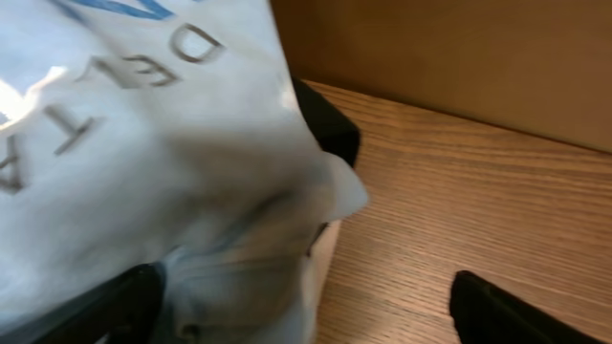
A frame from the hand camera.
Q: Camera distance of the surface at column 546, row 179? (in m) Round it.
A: ~0.26 metres
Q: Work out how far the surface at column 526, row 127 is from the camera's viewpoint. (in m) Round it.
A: ~0.26 metres
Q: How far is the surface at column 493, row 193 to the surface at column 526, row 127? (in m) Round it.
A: ~0.06 metres
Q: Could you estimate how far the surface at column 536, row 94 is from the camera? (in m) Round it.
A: ~0.21 metres
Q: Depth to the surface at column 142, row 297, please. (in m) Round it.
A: ~0.09 metres
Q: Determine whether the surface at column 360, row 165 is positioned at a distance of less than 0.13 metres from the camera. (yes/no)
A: No
